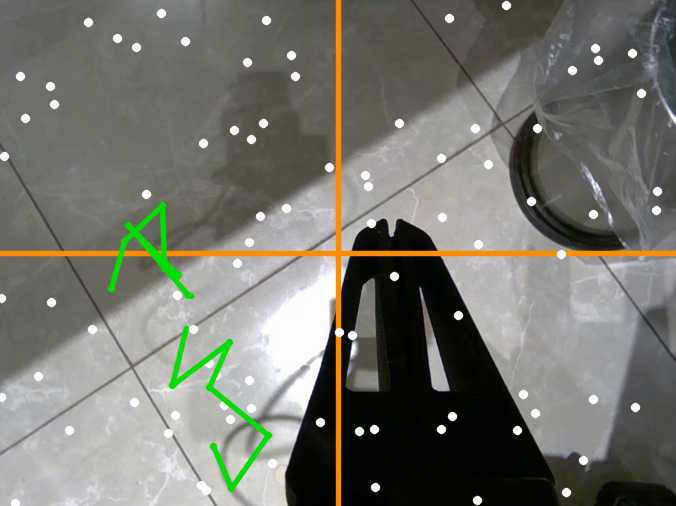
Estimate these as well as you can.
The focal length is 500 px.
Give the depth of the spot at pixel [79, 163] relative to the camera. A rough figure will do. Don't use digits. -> Seventy-four centimetres.
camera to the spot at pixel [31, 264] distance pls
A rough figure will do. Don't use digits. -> Seventy-two centimetres.
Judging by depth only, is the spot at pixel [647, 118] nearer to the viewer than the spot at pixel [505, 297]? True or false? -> True.
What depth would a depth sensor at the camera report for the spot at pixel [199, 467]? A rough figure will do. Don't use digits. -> Sixty-eight centimetres.
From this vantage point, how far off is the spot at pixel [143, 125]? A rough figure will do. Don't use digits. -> Seventy-five centimetres.
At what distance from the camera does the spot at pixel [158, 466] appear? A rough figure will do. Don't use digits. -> Sixty-eight centimetres.
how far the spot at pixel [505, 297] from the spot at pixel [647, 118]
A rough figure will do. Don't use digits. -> Thirty-four centimetres.
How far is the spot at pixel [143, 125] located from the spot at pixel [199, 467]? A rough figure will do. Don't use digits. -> Fifty centimetres.
